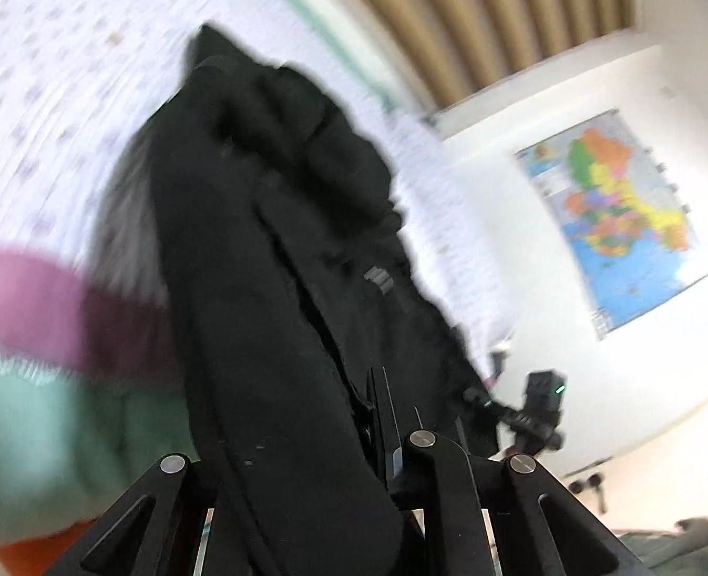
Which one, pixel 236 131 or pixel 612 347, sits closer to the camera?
pixel 236 131

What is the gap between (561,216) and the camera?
3.786 ft

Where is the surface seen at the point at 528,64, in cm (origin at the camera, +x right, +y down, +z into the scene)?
(82.5, -105.4, 110.7)

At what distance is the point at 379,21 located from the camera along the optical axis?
0.875 meters

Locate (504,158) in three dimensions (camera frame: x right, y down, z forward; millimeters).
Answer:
(710, -614, 1342)

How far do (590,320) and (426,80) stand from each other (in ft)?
3.849

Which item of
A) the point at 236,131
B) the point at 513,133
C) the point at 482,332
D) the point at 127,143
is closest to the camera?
the point at 127,143

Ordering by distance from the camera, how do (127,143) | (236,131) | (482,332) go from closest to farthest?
(127,143), (236,131), (482,332)

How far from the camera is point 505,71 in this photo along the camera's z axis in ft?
3.766

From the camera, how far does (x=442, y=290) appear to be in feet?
2.986

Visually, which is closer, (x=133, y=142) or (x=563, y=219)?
(x=133, y=142)

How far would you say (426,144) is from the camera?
1154 millimetres

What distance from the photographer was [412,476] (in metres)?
0.071

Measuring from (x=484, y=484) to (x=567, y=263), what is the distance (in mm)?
1344

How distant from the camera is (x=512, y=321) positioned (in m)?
1.173

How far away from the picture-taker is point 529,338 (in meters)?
1.161

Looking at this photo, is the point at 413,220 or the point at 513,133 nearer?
the point at 413,220

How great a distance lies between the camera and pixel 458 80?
1.172m

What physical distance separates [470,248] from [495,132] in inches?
28.40

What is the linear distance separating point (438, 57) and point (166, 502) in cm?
145.2

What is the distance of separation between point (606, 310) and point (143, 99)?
1424mm

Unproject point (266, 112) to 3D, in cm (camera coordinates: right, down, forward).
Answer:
(-8.9, -17.9, 29.1)

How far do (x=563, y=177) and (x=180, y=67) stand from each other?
145.5 centimetres
